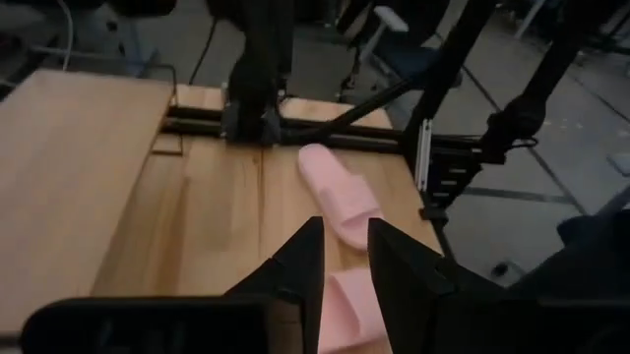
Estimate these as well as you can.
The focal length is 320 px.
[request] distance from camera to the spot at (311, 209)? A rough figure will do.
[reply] Somewhere near 591mm.
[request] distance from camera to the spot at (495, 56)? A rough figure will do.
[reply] Somewhere near 3877mm.
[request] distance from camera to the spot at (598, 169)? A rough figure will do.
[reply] Somewhere near 2690mm.
